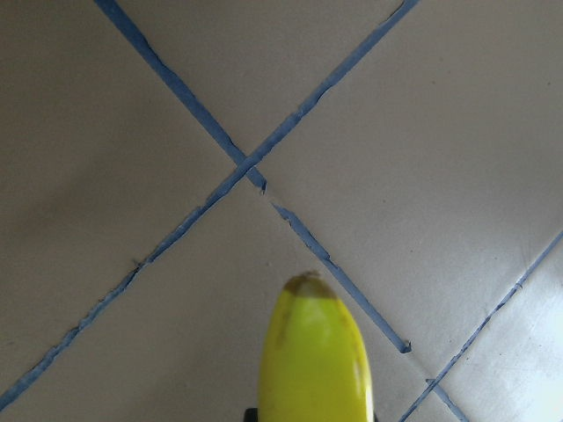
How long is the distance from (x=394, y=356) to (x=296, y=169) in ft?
0.879

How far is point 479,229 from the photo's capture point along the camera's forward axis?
18.71 inches

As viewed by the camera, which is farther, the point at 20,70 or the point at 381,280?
the point at 381,280

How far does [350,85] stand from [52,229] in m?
0.251

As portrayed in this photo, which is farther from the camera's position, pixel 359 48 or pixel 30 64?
pixel 359 48

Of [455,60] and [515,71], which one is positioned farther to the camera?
[515,71]

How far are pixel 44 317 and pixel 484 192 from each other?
17.37 inches

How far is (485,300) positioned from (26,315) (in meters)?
0.499

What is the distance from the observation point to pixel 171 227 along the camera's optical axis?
1.013 feet

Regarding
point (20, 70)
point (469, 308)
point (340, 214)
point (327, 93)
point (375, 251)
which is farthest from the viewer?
point (469, 308)

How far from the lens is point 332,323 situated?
18.5 centimetres

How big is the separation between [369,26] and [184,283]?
257mm

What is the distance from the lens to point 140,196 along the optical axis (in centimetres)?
29.2

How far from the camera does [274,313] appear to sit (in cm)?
20.2

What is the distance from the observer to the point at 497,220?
1.591ft

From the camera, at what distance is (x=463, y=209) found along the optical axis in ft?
1.483

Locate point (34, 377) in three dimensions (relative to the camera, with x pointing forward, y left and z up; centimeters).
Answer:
(29.5, 17.9, -11.9)

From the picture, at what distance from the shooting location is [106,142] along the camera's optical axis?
27.2 centimetres

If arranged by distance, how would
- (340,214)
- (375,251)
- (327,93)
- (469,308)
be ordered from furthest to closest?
(469,308), (375,251), (340,214), (327,93)

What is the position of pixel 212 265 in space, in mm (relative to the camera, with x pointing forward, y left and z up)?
(334, 57, -43)

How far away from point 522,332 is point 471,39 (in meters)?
0.425

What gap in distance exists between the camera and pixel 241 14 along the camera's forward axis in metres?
0.286

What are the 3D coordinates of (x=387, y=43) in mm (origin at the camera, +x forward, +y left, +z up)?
(347, -89, 144)
